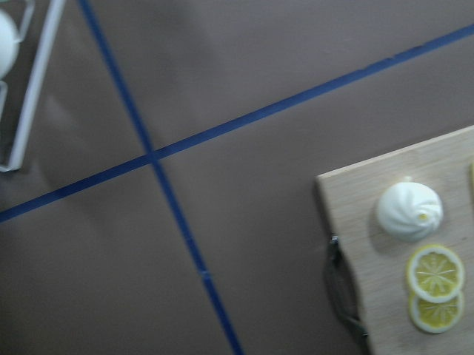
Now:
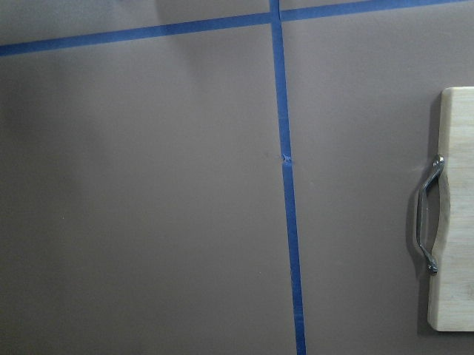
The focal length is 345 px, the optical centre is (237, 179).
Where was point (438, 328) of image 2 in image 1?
out of view
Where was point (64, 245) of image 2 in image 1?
out of view
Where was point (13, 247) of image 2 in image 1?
out of view
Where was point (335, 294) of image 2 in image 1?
out of view
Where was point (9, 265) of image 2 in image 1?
out of view
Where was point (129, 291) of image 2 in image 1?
out of view
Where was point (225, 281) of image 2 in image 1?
out of view
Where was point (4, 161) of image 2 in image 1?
out of view
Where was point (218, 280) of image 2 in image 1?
out of view
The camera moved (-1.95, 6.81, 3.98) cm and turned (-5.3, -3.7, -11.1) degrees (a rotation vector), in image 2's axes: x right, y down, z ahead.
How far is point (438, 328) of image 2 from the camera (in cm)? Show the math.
Same point in image 1: out of view, so can't triangulate
Depth ~ 34.1 cm
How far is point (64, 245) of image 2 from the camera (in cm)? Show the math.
Same point in image 1: out of view, so can't triangulate
Depth ~ 36.9 cm
